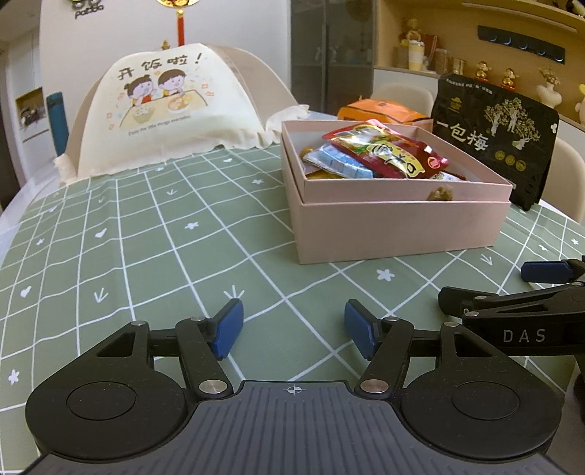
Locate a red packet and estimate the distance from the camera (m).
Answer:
(388, 150), 0.258 m

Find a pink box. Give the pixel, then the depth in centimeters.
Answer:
[395, 230], 19.2 centimeters

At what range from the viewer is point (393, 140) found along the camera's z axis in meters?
0.274

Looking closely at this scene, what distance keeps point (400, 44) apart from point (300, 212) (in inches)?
60.58

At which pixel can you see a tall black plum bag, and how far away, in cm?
(500, 135), 30.0 cm

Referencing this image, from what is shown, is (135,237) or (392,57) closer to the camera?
(135,237)

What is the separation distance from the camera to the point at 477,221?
19.6 centimetres

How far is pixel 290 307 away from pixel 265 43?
6.799 ft

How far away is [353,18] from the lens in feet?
3.839

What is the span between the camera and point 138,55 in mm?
408

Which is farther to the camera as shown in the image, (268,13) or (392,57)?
(268,13)

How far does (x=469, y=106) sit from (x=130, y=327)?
49.6cm

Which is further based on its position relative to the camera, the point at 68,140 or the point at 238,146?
the point at 68,140

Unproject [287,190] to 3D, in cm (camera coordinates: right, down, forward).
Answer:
(-0.6, -5.3, 27.7)

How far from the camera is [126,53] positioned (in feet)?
3.825

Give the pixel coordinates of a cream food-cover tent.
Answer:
(172, 109)

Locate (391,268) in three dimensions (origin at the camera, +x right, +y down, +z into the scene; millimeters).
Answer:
(74, 20, 199)

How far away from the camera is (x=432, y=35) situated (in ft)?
3.318

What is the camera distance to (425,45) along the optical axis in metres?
1.060

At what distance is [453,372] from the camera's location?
59 mm

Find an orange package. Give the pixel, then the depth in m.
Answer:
(380, 111), 0.398 m

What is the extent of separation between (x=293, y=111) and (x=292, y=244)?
563 mm
